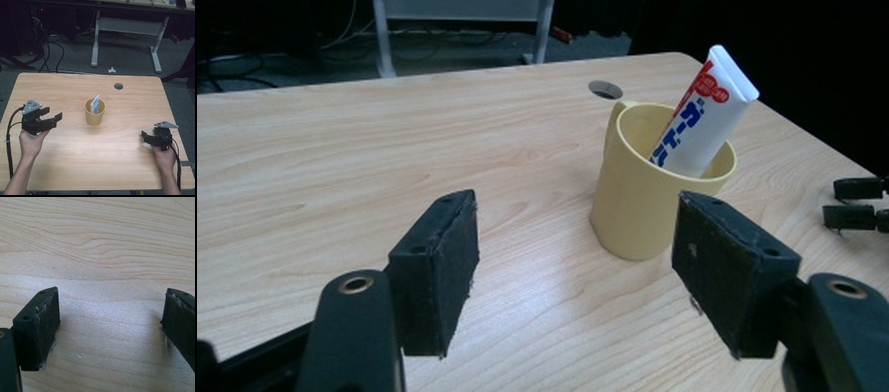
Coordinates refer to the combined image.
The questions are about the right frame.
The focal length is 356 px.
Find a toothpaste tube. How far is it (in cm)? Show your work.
Position in the image: (705, 113)
Opposite edges: (678, 171), (737, 66)
Apparent size = √((737 - 678)² + (171 - 66)²) = 120 px
Physical size ≈ 6.7 cm
Distance = focal length · physical size / apparent size = 356 · 6.7 / 120 = 19.9 cm
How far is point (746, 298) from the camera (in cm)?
7.1
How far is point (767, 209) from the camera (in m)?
0.372
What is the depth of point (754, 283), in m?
0.069
